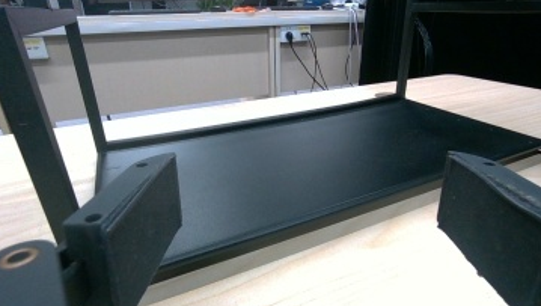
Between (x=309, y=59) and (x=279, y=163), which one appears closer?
(x=279, y=163)

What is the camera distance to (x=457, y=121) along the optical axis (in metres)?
0.345

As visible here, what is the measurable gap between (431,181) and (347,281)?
0.337ft

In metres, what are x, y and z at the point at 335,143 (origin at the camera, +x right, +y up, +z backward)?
(0.059, 0.008, -0.295)

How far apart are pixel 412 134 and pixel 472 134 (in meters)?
0.058

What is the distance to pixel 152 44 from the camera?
1.314 meters

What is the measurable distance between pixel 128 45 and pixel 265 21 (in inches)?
22.44

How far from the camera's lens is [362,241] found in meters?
0.201

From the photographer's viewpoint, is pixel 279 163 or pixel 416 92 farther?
pixel 416 92

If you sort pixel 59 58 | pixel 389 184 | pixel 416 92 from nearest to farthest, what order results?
pixel 389 184
pixel 416 92
pixel 59 58

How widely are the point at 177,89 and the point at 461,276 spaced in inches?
54.45

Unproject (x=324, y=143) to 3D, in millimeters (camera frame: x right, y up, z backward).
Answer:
(50, 8, -296)

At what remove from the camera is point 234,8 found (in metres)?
1.651

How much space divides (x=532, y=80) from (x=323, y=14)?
93.1cm

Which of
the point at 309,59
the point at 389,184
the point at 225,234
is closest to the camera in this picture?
the point at 225,234

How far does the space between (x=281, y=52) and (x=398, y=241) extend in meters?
1.427

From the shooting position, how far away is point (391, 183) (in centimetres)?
23.4

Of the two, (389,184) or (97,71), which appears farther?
(97,71)

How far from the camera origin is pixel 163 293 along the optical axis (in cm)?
16.5

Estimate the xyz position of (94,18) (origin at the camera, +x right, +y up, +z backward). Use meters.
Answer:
(-0.681, 0.520, -1.273)

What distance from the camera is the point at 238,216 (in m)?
0.199

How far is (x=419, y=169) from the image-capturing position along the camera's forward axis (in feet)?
0.822

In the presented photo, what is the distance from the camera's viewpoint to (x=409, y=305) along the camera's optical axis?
157 mm
